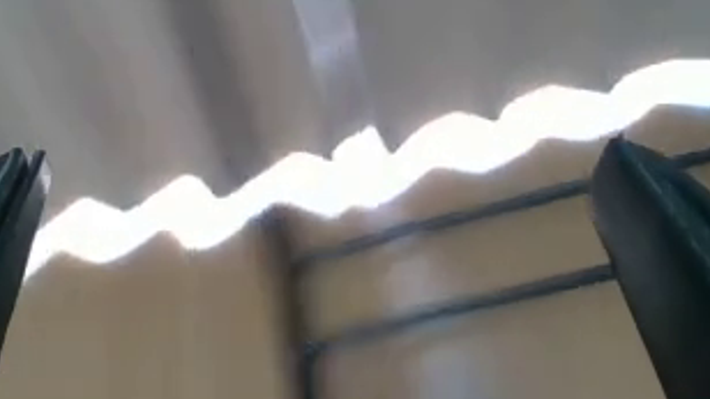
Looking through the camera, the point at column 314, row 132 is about 1.23 m away.
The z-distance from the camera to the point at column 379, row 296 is 1.11 m.
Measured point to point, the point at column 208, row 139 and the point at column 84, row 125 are 0.20 m apart.
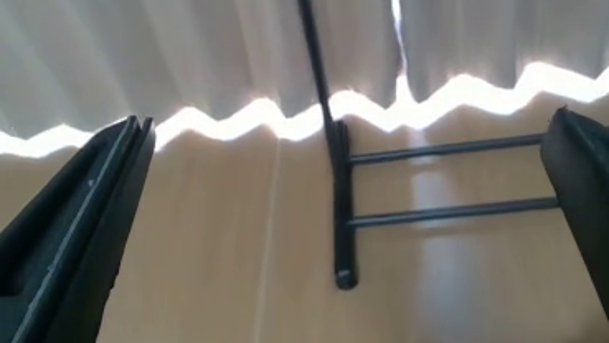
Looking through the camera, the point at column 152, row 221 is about 1.20 m away.
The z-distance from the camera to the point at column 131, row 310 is 1.05 m.
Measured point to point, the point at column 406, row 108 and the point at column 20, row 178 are 0.99 m apart.
